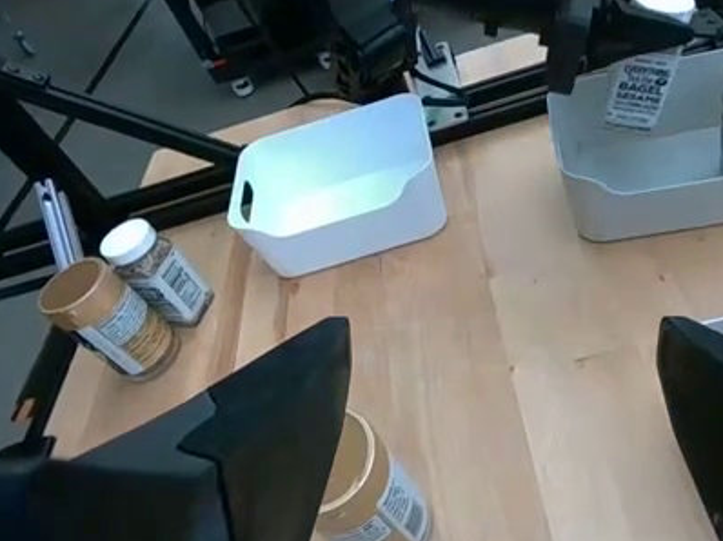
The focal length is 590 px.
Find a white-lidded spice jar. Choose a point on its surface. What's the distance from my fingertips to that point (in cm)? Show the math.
Where the fingertips would meet: pixel (506, 339), depth: about 10.9 cm
White-lidded spice jar: pixel (138, 251), depth: about 50.1 cm
Forward = object depth - fingertip depth = 50.1 - 10.9 = 39.2 cm
Right of the fingertips: about -27.7 cm
Down from the fingertips: about -0.8 cm
Distance = sqrt(forward^2 + right^2 + down^2) = sqrt(39.2^2 + (-27.7)^2 + (-0.8)^2) = 48.0 cm
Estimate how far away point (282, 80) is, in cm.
277.0
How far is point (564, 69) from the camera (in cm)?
37.8
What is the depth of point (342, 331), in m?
0.10
